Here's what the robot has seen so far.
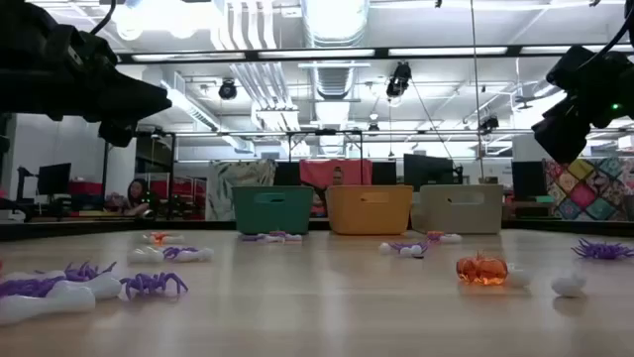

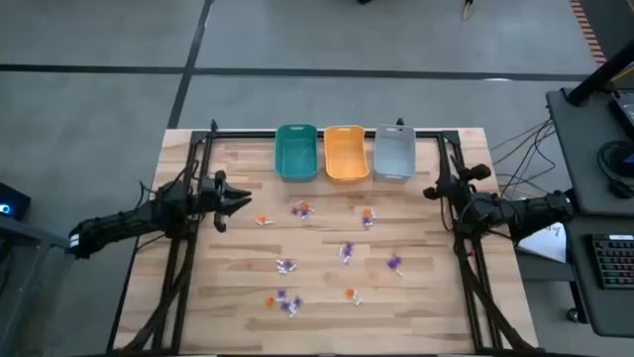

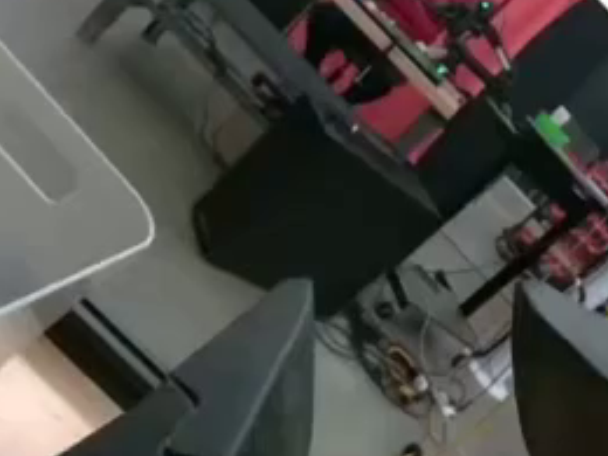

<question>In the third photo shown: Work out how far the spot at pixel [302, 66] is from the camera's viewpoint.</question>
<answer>~2.46 m</answer>
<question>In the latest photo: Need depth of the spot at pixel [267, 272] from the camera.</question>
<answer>~2.60 m</answer>
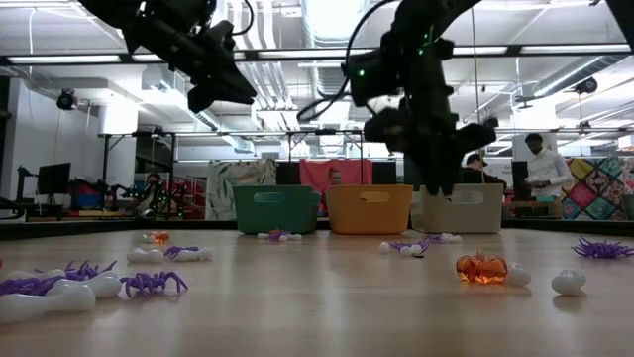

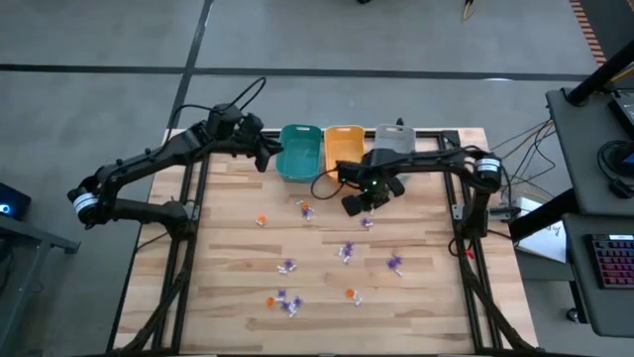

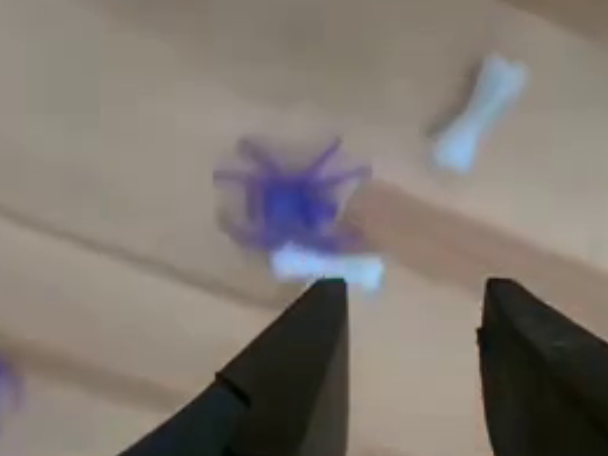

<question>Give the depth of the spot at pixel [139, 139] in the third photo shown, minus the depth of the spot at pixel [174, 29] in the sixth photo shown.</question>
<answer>2.62 m</answer>
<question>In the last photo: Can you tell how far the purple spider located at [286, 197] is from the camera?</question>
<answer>~0.16 m</answer>
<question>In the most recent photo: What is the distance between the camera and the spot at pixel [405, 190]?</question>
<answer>~0.16 m</answer>
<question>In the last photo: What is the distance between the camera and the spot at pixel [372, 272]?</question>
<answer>~0.17 m</answer>
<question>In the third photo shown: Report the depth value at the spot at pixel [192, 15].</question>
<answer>~3.08 m</answer>
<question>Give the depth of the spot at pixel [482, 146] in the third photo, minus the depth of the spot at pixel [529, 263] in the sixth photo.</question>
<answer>2.88 m</answer>
